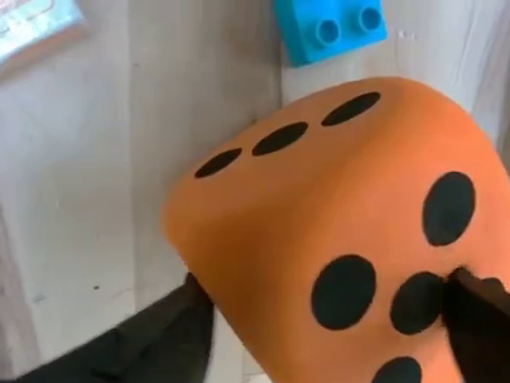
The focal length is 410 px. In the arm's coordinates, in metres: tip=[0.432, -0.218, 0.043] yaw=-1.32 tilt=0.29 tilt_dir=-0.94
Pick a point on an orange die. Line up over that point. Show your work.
Orange die: pixel (356, 247)
Spot straight below the gripper: (336, 295)
Gap right in the picture ~ -0.004 m
Gap up in the picture ~ 0.021 m
Picture right, in the arm's axes = (cos(yaw), sin(yaw)) = (cos(-1.32), sin(-1.32)) = (0.248, -0.969)
Picture up, in the arm's axes = (-sin(yaw), cos(yaw)) = (0.969, 0.248)
Move = gap right * picture right + gap up * picture up = -0.004 * (0.248, -0.969) + 0.021 * (0.969, 0.248) = (0.019, 0.009) m
New position = tip + move = (0.432, -0.218) + (0.019, 0.009) = (0.451, -0.209) m
Distance to move = sqrt(0.019**2 + 0.009**2) = 0.021 m
Lined up to begin with (within 0.02 m)? 0.021 >= 0.02, so no
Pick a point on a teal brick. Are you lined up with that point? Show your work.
Teal brick: pixel (328, 28)
Spot straight below the gripper: (336, 295)
Gap right in the picture ~ 0.007 m
Gap up in the picture ~ 0.072 m
Picture right, in the arm's axes = (cos(yaw), sin(yaw)) = (cos(-1.32), sin(-1.32)) = (0.248, -0.969)
Picture up, in the arm's axes = (-sin(yaw), cos(yaw)) = (0.969, 0.248)
Move = gap right * picture right + gap up * picture up = 0.007 * (0.248, -0.969) + 0.072 * (0.969, 0.248) = (0.072, 0.011) m
New position = tip + move = (0.432, -0.218) + (0.072, 0.011) = (0.504, -0.207) m
Distance to move = sqrt(0.072**2 + 0.011**2) = 0.073 m
Lined up (within 0.02 m)? 0.073 >= 0.02, so no
